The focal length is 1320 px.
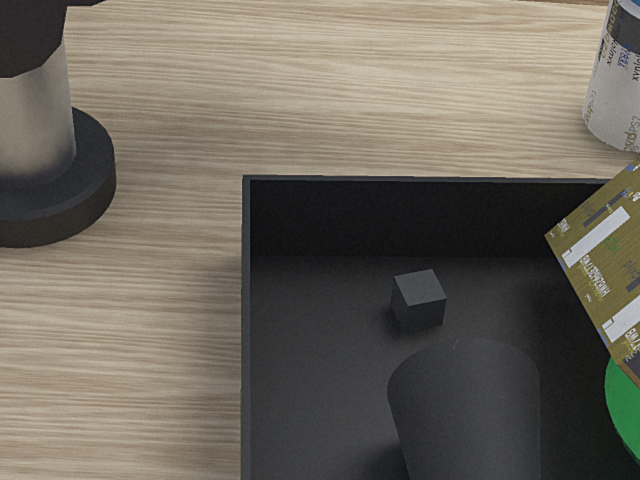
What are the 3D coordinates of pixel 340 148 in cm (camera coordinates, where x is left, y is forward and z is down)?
(-1.6, 100.4, -7.0)

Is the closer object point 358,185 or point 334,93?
point 358,185

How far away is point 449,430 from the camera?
721 mm

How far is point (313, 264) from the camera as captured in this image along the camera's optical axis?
913mm

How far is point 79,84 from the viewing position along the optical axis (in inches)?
41.04

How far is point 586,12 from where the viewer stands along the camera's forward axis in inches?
45.13

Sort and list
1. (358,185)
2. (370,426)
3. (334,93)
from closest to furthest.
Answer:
(370,426), (358,185), (334,93)

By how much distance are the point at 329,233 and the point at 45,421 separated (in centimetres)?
23.0

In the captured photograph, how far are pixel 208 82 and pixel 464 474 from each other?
1.512ft

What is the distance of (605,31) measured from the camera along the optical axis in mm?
973

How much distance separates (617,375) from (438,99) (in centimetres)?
32.2

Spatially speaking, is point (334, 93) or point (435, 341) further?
point (334, 93)

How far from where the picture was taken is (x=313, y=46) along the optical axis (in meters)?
1.092

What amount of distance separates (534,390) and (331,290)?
188 millimetres

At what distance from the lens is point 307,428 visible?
32.06 inches

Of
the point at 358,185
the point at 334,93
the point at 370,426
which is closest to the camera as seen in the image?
the point at 370,426

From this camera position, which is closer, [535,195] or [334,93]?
[535,195]

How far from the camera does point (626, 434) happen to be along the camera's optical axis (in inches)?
31.25

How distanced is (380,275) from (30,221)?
0.792 feet

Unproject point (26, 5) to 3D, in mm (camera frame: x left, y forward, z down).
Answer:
(174, 779, -139)

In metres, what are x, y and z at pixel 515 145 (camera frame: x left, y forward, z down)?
(-0.151, 1.017, -0.073)

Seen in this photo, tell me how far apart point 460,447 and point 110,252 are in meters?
0.318

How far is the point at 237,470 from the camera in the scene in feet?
2.603
